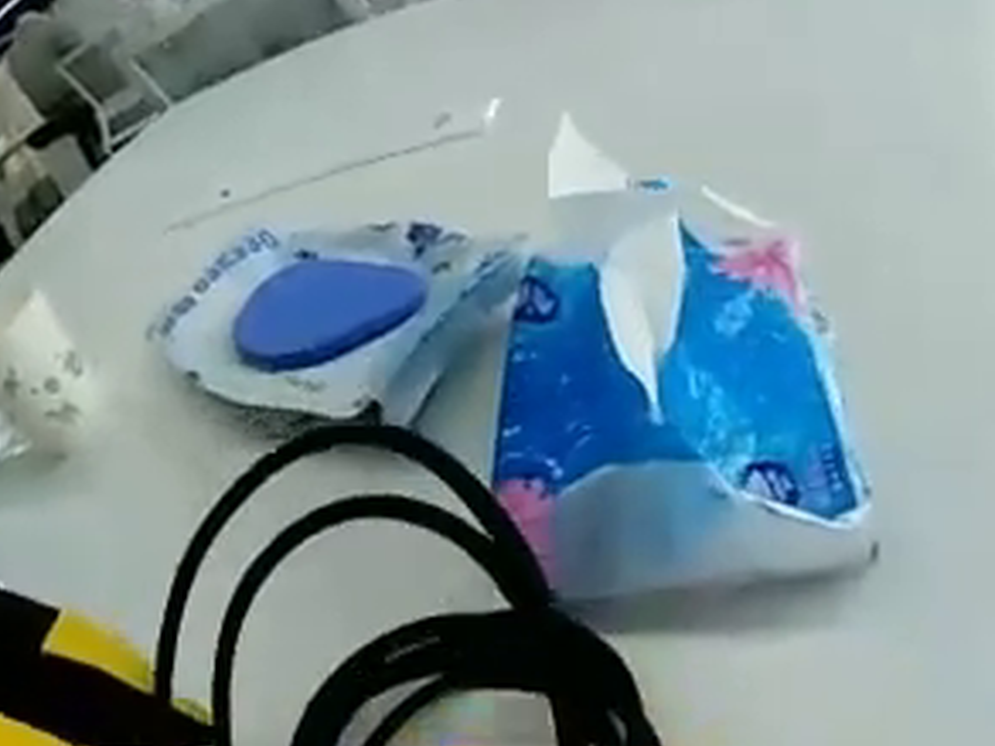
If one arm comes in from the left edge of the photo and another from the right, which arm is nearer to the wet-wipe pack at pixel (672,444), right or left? Right.
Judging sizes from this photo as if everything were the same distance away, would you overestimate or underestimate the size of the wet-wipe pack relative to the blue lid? Overestimate.
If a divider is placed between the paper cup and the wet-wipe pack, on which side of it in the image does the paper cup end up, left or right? Left.
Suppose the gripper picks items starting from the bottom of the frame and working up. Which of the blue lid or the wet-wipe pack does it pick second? The blue lid.
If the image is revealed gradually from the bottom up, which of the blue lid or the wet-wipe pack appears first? The wet-wipe pack.
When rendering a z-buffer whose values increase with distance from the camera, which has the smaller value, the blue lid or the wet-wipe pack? The wet-wipe pack.
